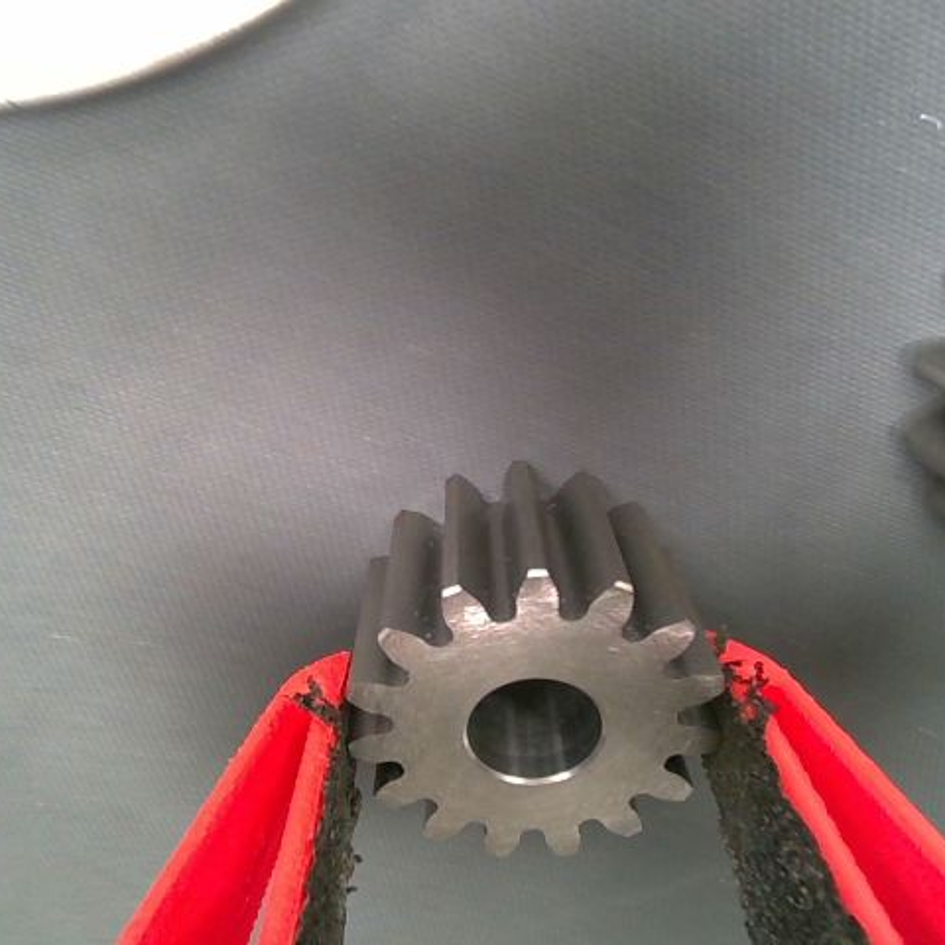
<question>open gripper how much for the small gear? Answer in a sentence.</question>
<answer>The physical width of the small gear comes out to 39 mm.</answer>
